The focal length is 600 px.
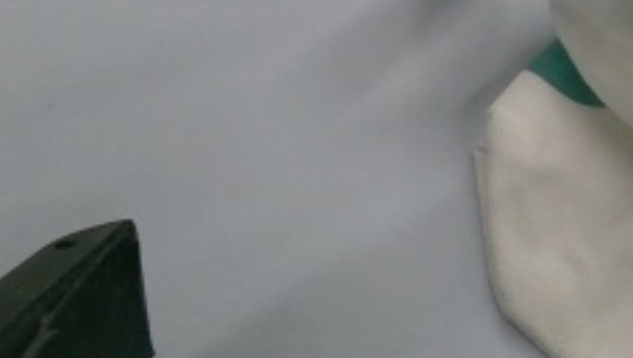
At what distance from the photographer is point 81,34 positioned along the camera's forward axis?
163mm

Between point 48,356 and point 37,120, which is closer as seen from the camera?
point 48,356

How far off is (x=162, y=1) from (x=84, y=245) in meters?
0.105

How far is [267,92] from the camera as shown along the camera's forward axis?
0.160 meters

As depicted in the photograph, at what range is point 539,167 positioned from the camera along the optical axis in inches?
5.61

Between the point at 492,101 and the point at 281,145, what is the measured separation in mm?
60

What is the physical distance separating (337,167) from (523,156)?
0.046m

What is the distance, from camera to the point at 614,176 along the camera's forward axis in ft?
0.469

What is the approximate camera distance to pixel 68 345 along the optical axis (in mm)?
72

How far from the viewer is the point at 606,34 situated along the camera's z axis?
130 mm

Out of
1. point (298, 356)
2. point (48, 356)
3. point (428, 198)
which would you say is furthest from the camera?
point (428, 198)

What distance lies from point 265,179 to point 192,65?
0.038 meters

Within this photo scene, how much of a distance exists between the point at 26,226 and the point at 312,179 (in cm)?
6.5

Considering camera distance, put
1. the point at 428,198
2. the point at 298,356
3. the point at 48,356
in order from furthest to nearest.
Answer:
the point at 428,198 > the point at 298,356 > the point at 48,356

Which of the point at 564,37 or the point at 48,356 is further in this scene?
the point at 564,37

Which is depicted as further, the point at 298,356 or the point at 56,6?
the point at 56,6

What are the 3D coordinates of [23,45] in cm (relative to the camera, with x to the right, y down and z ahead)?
(-7.3, -3.3, 16.0)

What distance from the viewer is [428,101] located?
6.42 inches

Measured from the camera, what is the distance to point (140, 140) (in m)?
0.150

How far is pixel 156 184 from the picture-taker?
0.145 meters

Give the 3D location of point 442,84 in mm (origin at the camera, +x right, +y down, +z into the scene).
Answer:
(35, -26, 166)

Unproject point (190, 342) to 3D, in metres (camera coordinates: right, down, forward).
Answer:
(-0.026, 0.035, 0.128)
